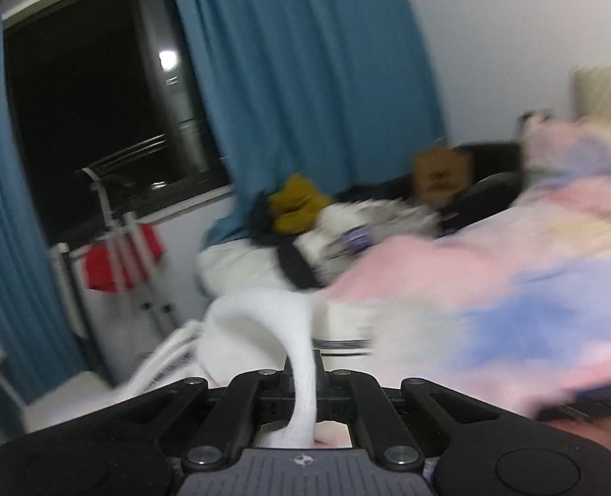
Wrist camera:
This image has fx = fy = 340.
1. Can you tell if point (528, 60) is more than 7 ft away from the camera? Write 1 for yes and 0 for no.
0
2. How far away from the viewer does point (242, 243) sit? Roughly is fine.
~4 ft.
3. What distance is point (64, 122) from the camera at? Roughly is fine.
~5 ft.
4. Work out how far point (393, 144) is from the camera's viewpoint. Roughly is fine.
~6 ft.
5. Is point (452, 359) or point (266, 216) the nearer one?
Point (452, 359).
